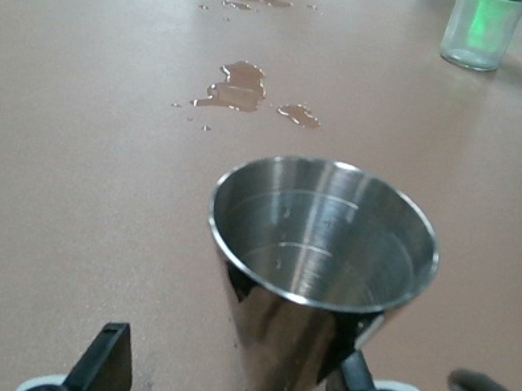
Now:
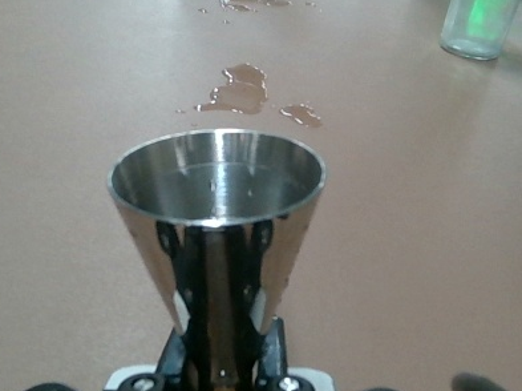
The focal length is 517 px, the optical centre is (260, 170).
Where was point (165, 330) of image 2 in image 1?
[150, 325]
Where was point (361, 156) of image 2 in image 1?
[358, 159]
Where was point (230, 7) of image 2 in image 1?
[231, 5]
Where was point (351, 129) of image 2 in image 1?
[348, 132]
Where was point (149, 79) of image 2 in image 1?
[146, 71]
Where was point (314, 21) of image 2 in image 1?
[314, 24]
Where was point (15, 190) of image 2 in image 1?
[3, 175]
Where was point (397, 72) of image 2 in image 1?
[396, 78]
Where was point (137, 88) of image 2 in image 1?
[133, 80]
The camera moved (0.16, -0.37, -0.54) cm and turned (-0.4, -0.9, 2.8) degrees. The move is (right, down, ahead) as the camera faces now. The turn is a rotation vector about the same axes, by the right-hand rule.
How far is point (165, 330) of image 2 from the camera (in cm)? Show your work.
In image 1: (150, 325)
Lens distortion: small
Corrected for the turn = (150, 325) rotated by (0.4, 0.9, -2.8) degrees = (166, 326)
Shift in y = 326 − 330 = -4 px, too small to triangulate
Estimated depth ≈ 22.7 cm
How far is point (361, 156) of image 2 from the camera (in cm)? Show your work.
In image 1: (358, 159)
Lens distortion: small
Corrected for the turn = (358, 159) rotated by (0.4, 0.9, -2.8) degrees = (366, 150)
Shift in y = 150 − 156 = -6 px, too small to triangulate
Estimated depth ≈ 37.8 cm
